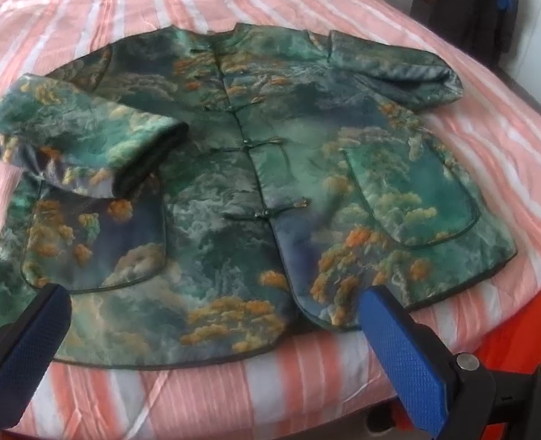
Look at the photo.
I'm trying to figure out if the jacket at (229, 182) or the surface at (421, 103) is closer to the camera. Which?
Looks like the jacket at (229, 182).
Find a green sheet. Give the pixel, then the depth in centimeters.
I don't see the green sheet anywhere in the frame.
